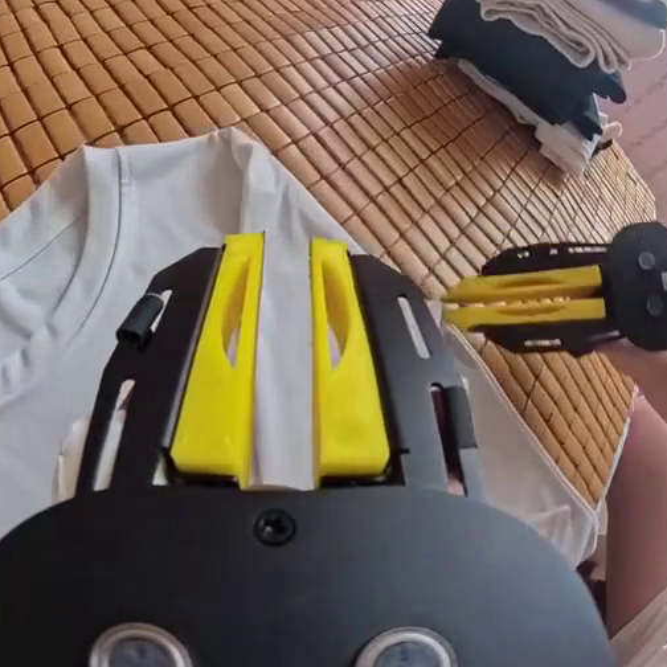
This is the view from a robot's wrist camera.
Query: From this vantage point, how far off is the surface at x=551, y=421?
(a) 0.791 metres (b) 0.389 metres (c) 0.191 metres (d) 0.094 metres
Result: (b) 0.389 metres
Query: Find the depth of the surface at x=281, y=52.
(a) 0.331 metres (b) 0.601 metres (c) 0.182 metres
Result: (a) 0.331 metres
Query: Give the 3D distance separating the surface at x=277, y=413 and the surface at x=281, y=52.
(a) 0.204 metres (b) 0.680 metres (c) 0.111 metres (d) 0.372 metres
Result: (d) 0.372 metres
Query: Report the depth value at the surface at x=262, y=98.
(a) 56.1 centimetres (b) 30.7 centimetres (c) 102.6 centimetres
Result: (b) 30.7 centimetres
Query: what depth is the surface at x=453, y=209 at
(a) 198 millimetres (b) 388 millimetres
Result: (b) 388 millimetres
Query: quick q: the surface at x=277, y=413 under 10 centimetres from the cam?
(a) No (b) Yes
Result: (a) No
